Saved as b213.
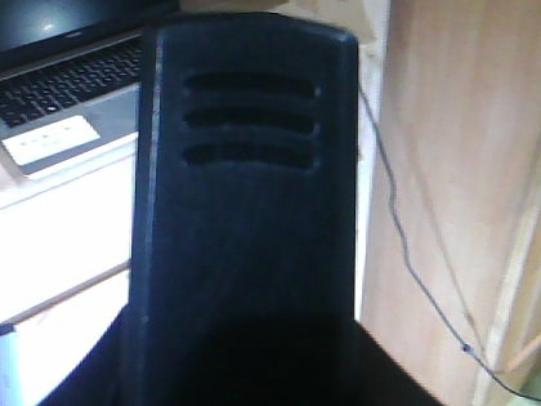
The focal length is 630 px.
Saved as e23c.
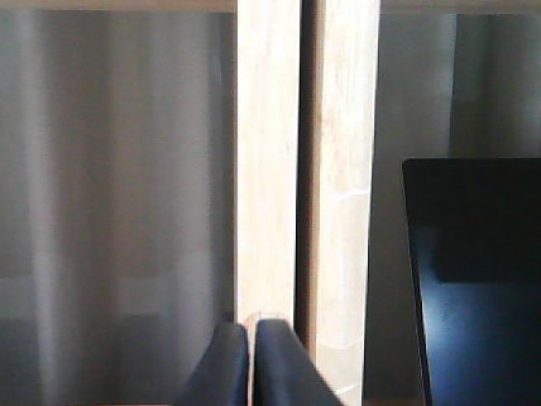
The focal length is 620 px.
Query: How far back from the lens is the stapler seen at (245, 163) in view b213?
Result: Its depth is about 9.5 cm.
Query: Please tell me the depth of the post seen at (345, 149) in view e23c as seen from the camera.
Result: It's roughly 21.3 cm from the lens.
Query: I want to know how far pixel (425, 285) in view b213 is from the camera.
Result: Looks like 111.0 cm.
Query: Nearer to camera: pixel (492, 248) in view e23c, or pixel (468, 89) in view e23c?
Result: pixel (492, 248) in view e23c
